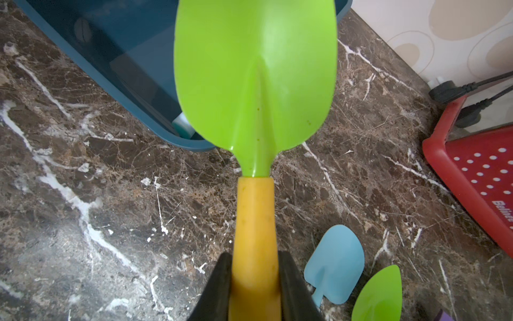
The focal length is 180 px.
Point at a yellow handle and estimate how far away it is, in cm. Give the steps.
Position in the image: (255, 303)
Opposite edges: (233, 249), (277, 249)
Apparent span = 277 - 233 = 44 px
Physical span ≈ 1.8 cm
Distance = focal length × physical span / apparent span = 180 × 1.8 / 44 = 7.4 cm
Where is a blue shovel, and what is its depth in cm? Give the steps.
Position in the image: (334, 269)
Opposite edges: (311, 255), (357, 281)
Apparent span = √((357 - 311)² + (281 - 255)²) = 53 px
Physical span ≈ 7.2 cm
Distance = focal length × physical span / apparent span = 180 × 7.2 / 53 = 24.5 cm
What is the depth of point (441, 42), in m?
0.369
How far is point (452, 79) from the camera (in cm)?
39.8
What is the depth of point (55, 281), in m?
0.172
